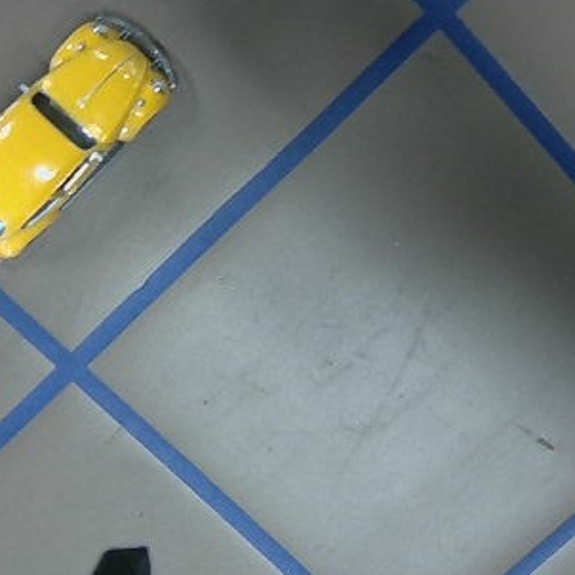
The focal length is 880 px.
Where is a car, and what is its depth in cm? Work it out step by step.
Pixel: (52, 138)
Edges: (13, 102), (92, 178)
Span in pixels = sqrt((92 - 13)^2 + (178 - 102)^2) = 110 px
Physical span ≈ 4.5 cm
Distance = focal length * physical span / span in pixels = 880 * 4.5 / 110 = 36.0 cm
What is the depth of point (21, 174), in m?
0.363
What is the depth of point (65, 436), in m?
0.430
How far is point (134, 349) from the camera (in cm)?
42.3
